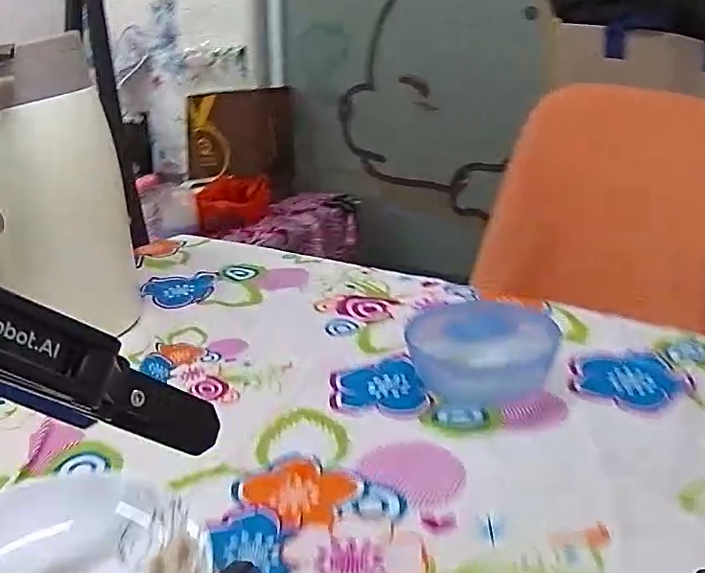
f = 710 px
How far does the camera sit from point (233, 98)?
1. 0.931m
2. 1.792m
2
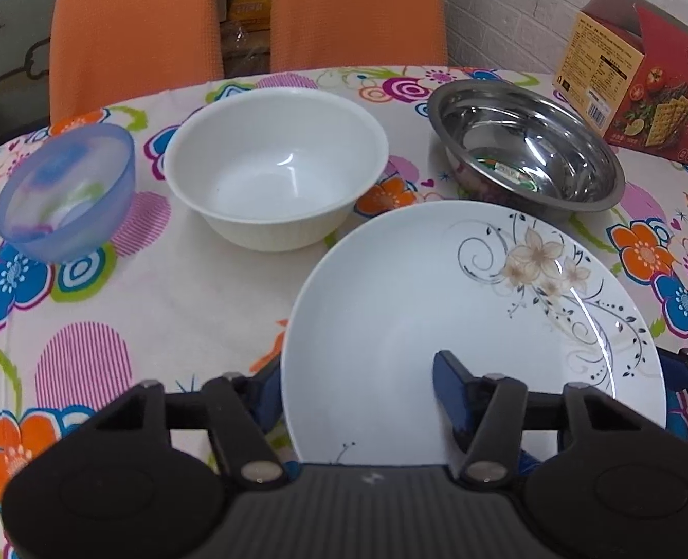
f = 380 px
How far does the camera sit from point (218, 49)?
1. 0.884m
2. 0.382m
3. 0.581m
3
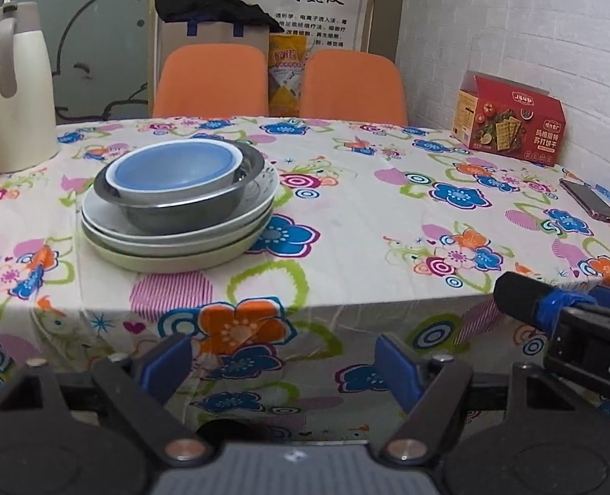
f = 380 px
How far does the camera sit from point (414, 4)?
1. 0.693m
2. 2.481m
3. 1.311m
3
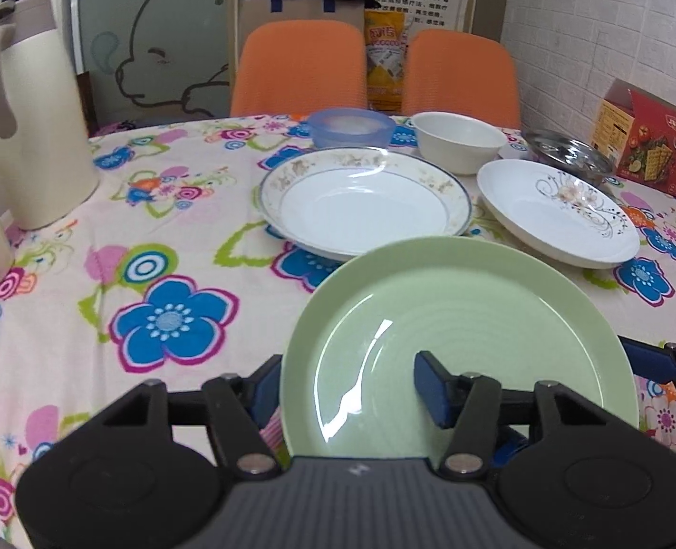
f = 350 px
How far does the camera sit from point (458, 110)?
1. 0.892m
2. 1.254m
1
